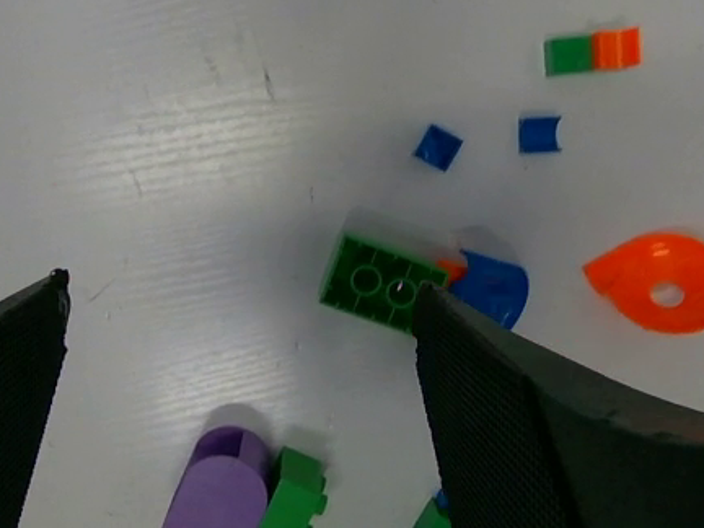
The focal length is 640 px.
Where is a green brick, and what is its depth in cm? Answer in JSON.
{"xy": [372, 282], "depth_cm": 27.3}
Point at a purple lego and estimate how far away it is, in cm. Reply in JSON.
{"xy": [220, 501], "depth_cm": 27.4}
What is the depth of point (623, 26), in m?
0.276
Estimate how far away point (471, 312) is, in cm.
11.8
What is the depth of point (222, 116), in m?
0.289
